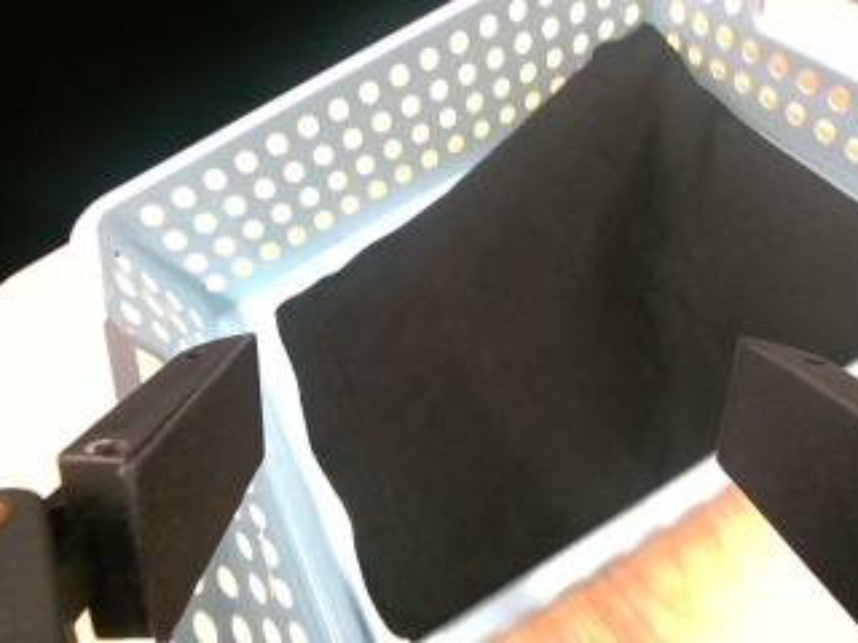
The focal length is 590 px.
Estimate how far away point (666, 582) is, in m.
0.19
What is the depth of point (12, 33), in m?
0.72
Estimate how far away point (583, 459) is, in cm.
19.6
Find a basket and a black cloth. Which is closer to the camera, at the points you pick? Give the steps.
Basket: pixel (250, 215), depth ~ 26.4 cm
Black cloth: pixel (510, 349), depth ~ 21.5 cm
Compare the depths: 21.5 < 26.4
Answer: black cloth
